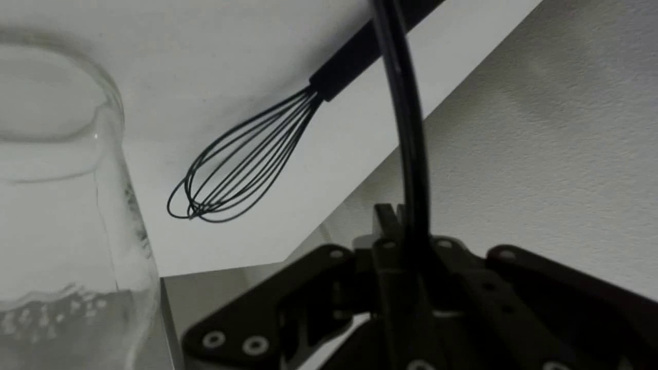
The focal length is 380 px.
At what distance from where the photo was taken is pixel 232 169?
0.33 meters

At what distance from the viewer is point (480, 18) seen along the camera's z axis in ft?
0.98

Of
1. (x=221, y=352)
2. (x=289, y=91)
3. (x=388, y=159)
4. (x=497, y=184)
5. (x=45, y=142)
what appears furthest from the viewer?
(x=388, y=159)

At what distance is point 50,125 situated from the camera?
0.22m

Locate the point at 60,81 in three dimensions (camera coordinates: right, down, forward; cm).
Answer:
(-14.2, -5.6, 20.0)

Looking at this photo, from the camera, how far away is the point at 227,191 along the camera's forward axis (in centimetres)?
34.5

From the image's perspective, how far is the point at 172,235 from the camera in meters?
0.38

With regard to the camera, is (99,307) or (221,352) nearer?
(221,352)

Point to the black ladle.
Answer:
(406, 118)

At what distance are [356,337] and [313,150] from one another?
0.28 metres

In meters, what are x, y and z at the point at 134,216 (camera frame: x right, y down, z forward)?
(-0.084, 0.012, 0.164)

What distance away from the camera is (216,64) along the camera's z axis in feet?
0.78

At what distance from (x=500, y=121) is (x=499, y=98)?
0.03m

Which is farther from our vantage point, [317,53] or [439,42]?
[439,42]

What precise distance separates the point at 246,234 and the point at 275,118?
0.633 ft

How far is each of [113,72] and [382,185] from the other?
532 millimetres

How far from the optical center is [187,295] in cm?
90.3

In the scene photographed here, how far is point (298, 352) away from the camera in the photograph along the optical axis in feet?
0.34
